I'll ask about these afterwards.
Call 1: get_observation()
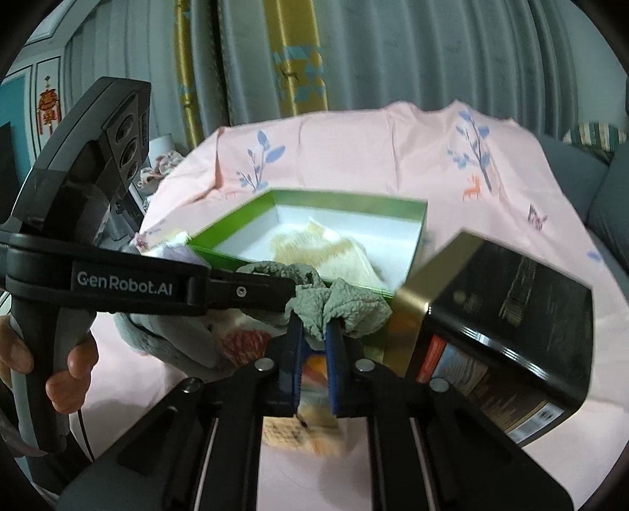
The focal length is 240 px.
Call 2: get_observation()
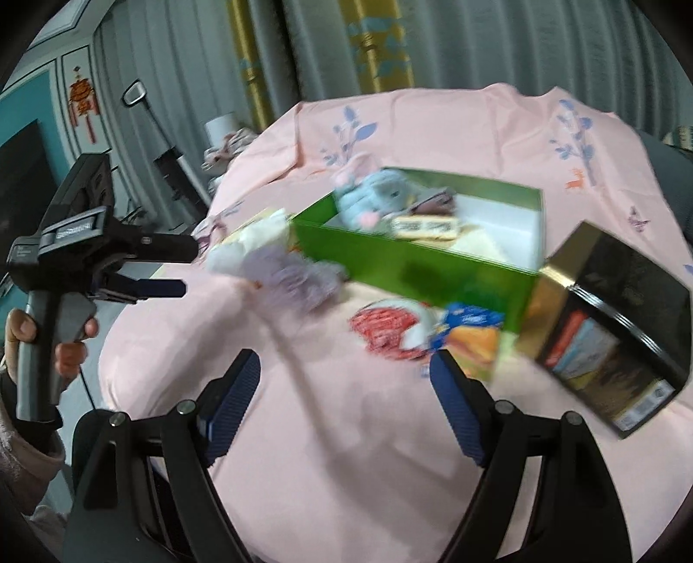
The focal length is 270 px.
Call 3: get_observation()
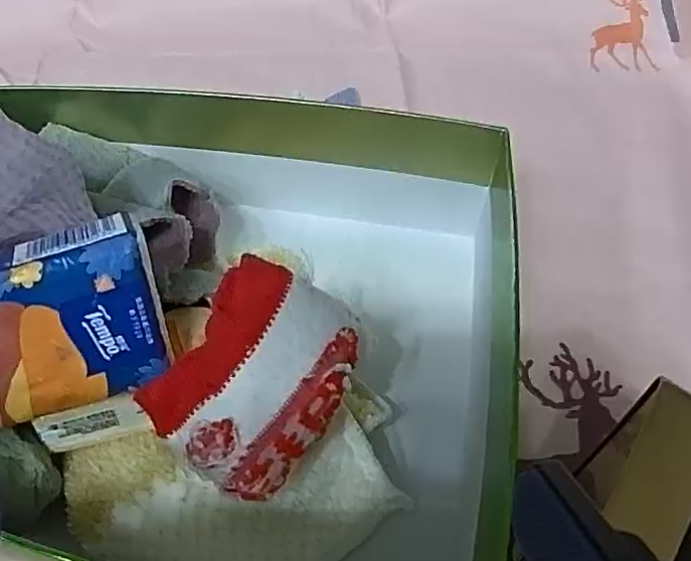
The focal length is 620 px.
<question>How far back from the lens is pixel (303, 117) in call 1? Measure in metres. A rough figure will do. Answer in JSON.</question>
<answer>{"result_m": 0.60}</answer>
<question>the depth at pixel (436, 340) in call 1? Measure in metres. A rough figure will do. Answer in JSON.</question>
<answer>{"result_m": 0.12}</answer>
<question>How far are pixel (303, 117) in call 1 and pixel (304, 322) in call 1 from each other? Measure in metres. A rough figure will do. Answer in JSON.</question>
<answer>{"result_m": 0.65}</answer>
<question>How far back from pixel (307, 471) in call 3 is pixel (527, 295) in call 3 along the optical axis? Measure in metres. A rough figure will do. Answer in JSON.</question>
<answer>{"result_m": 0.09}</answer>
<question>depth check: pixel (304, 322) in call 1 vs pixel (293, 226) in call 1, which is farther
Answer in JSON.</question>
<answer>{"result": "pixel (293, 226) in call 1"}</answer>
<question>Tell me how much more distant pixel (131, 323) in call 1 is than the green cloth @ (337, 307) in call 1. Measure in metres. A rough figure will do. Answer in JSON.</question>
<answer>{"result_m": 0.05}</answer>
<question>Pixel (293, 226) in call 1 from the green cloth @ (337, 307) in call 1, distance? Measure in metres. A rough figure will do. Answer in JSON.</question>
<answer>{"result_m": 0.33}</answer>
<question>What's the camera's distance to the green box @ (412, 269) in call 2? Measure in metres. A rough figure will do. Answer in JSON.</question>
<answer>{"result_m": 0.24}</answer>
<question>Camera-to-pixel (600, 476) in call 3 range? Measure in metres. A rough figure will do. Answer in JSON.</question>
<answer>{"result_m": 0.17}</answer>
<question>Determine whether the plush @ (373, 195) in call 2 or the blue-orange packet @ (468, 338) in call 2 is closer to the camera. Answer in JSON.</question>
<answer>{"result": "blue-orange packet"}</answer>
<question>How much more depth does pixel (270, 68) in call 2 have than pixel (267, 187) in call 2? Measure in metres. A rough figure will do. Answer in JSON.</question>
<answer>{"result_m": 0.20}</answer>
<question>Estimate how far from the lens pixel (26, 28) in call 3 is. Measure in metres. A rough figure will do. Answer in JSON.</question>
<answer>{"result_m": 0.42}</answer>
